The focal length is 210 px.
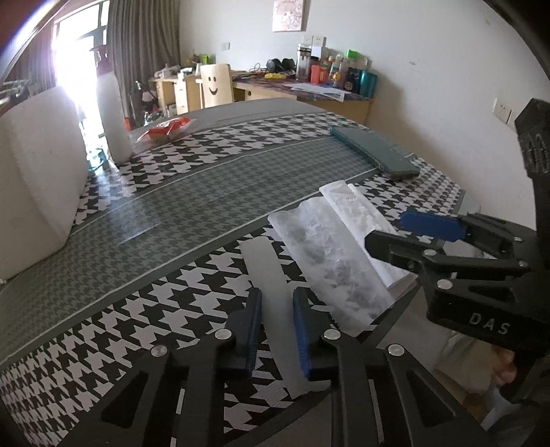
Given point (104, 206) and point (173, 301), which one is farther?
point (104, 206)

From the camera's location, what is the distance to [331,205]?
6.81 inches

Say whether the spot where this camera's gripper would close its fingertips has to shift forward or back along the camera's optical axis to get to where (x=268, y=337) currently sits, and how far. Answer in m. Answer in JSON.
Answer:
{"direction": "back", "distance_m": 0.022}

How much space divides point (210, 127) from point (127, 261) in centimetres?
27.2

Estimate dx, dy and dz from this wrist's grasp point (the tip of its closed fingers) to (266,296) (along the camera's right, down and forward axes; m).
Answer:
(-0.006, -0.001, -0.007)

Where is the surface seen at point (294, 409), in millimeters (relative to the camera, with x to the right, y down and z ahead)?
(9, 87, 84)

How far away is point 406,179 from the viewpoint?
254 mm

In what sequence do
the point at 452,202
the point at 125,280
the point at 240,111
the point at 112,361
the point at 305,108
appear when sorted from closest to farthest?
the point at 112,361 < the point at 125,280 < the point at 452,202 < the point at 240,111 < the point at 305,108

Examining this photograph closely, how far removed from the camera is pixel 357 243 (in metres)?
0.15

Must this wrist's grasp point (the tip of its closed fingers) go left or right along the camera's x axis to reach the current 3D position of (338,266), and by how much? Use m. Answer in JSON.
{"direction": "right", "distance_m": 0.042}

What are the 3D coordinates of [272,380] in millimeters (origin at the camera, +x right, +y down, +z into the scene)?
(-2, 74, 94)

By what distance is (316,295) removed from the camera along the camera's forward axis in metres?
0.13

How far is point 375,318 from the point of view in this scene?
12.0 cm

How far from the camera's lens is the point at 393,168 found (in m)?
0.24

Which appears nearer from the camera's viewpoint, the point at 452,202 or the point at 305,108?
the point at 452,202

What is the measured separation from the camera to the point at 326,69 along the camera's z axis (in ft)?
2.73

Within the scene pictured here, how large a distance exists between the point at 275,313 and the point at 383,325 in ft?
0.23

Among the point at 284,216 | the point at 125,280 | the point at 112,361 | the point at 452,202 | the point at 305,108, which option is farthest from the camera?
the point at 305,108

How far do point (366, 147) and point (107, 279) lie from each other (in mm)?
347

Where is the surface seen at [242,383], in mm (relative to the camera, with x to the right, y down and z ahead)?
(-18, 75, 92)

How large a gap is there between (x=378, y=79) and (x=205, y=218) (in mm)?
1155

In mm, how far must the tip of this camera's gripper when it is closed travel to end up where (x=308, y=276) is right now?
25

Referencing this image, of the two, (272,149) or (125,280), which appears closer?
(125,280)

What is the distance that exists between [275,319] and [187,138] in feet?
0.97

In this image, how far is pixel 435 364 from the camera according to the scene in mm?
100

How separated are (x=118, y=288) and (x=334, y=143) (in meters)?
0.33

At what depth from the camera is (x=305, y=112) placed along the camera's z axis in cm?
40.9
